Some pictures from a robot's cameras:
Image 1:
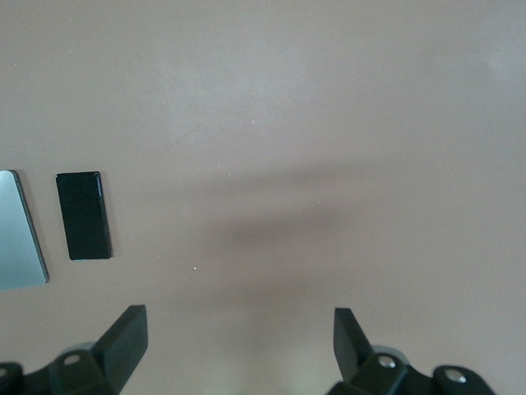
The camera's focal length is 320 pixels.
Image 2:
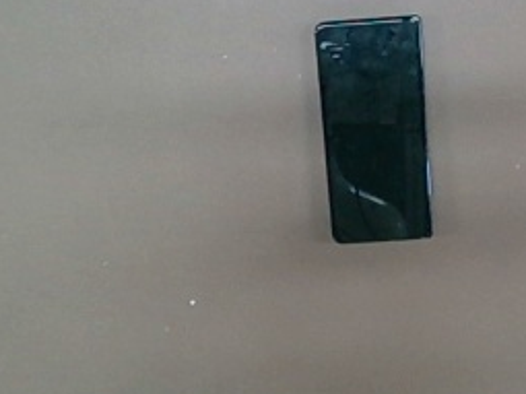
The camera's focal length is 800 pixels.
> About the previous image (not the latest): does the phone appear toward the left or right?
left
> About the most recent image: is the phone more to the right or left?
right
